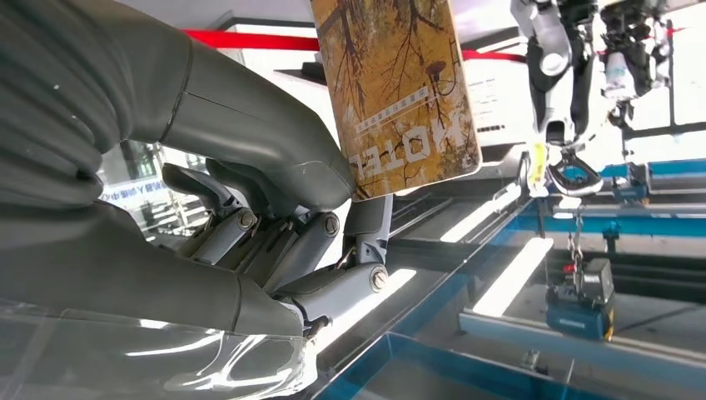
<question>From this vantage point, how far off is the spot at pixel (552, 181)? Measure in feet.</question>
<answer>Relative to the camera, the spot at pixel (552, 181) sits at a depth of 6.2 feet.</answer>
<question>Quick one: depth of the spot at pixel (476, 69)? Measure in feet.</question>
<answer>From the lens, the spot at pixel (476, 69) is about 25.1 feet away.</answer>
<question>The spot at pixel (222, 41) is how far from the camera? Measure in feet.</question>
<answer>Measured from the camera, the spot at pixel (222, 41) is 3.5 feet away.</answer>
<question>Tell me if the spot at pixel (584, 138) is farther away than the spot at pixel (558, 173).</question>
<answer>no</answer>
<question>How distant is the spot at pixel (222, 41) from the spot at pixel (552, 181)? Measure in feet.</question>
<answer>In the real scene, the spot at pixel (552, 181) and the spot at pixel (222, 41) are separated by 5.6 feet, point to point.</answer>
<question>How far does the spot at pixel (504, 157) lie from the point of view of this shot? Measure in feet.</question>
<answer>The camera is separated from the spot at pixel (504, 157) by 25.4 feet.</answer>
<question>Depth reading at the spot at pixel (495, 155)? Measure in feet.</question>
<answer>The distance from the camera to the spot at pixel (495, 155) comes out to 25.8 feet.</answer>
